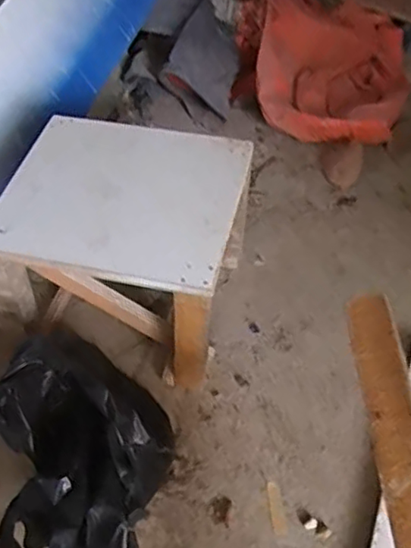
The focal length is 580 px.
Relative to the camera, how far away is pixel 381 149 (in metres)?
1.15

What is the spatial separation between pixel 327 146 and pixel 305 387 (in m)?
0.55

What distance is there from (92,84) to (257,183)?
0.36 metres

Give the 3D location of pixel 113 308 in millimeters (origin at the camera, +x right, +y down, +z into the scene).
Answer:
(-118, 44, 736)

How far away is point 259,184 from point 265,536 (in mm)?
619

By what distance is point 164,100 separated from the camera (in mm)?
1240

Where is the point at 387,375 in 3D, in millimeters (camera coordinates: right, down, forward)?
(162, 92, 536)

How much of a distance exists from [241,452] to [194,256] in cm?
25.9

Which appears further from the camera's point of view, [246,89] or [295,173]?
[246,89]

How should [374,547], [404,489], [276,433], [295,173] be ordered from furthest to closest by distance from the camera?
[295,173] → [276,433] → [374,547] → [404,489]

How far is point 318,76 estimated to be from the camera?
4.032 ft

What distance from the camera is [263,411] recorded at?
759 millimetres

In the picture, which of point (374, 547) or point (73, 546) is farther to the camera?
point (374, 547)

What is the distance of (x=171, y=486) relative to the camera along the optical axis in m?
0.69

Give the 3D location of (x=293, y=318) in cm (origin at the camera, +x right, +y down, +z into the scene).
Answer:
(12.9, 6.7, 87.7)

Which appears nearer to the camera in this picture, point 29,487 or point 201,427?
point 29,487

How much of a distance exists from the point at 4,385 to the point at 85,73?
694 millimetres

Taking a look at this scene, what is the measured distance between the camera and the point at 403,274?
94.3 cm

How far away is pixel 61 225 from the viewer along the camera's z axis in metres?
0.69

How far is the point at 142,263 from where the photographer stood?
0.65m

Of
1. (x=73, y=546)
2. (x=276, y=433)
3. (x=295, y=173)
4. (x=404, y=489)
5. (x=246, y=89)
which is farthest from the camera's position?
(x=246, y=89)

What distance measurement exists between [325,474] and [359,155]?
638 mm

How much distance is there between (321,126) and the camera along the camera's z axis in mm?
1127
